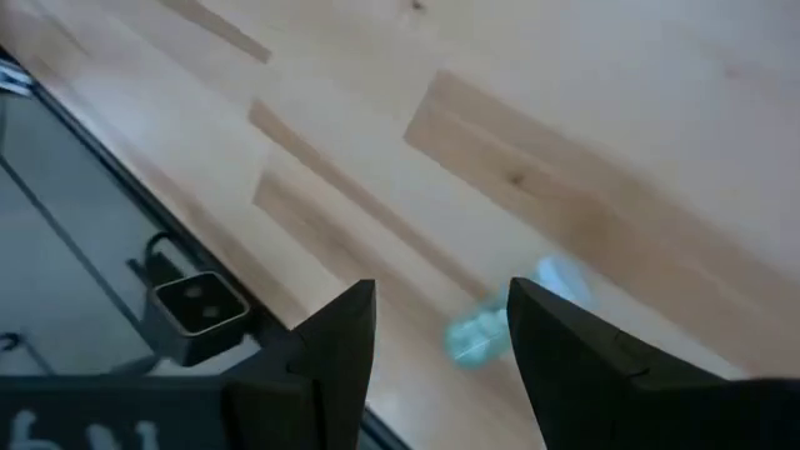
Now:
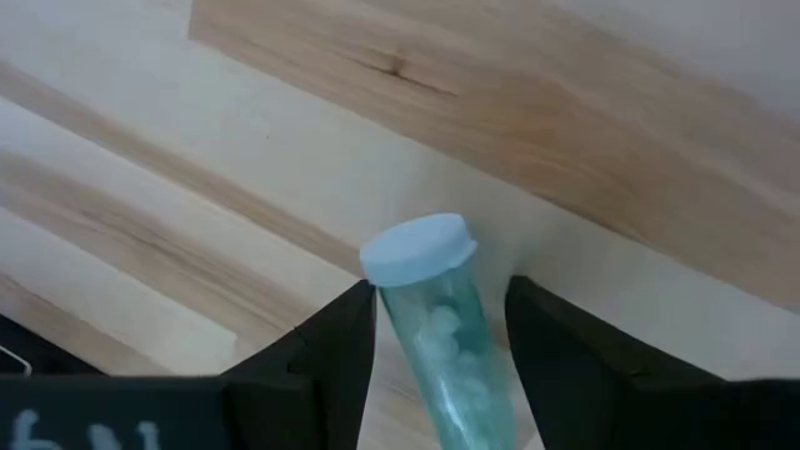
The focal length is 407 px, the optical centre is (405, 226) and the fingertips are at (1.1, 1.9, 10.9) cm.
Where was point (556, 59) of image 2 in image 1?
[611, 192]
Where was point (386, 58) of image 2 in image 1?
[513, 173]
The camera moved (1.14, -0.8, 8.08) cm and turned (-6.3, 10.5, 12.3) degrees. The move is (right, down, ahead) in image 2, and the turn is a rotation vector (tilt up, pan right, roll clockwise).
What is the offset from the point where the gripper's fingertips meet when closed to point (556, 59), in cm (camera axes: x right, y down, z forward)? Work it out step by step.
Match in image 1: (611, 192)
Lens distortion: small
Without the rotation = (611, 192) rotated by (6.3, -10.5, -12.3) degrees = (512, 117)
Shift in y = 117 - 59 = 58 px
Pixels from centre = 117 - 226 = -109 px
Depth = (focal length × move down - pixels from centre × move ahead) / shift = (407 × (-0.8) - (-109) × 8.08) / 58 = (-325.6 - (-880.72)) / 58 = 555.12 / 58 = 9.6 cm
Right of the camera = (x - centre x) × depth / focal length = (556 - 405) × 9.6 / 407 = 3.6 cm
Down from the camera = (y - centre y) × depth / focal length = (59 - 226) × 9.6 / 407 = -3.9 cm
Offset = (right, down, depth) - fingertips = (3.6, -3.9, 9.6) - (1.1, 1.9, 10.9) = (2.5, -5.8, -1.3) cm
If I closed now, would that point be between the fingertips? no
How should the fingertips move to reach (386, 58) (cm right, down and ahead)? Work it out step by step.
Match in image 1: (513, 173)
Lens distortion: small
Without the rotation = (513, 173) rotated by (6.3, -10.5, -12.3) degrees = (420, 115)
Shift in y = 115 - 58 = 57 px
Pixels from centre = 115 - 226 = -111 px
Depth = (focal length × move down - pixels from centre × move ahead) / shift = (407 × (-0.8) - (-111) × 8.08) / 57 = (-325.6 - (-896.88)) / 57 = 571.28 / 57 = 10.0 cm
Right of the camera = (x - centre x) × depth / focal length = (386 - 405) × 10.0 / 407 = -0.5 cm
Down from the camera = (y - centre y) × depth / focal length = (58 - 226) × 10.0 / 407 = -4.1 cm
Offset = (right, down, depth) - fingertips = (-0.5, -4.1, 10.0) - (1.1, 1.9, 10.9) = (-1.6, -6.0, -0.9) cm
If I closed now, would that point be between the fingertips? no
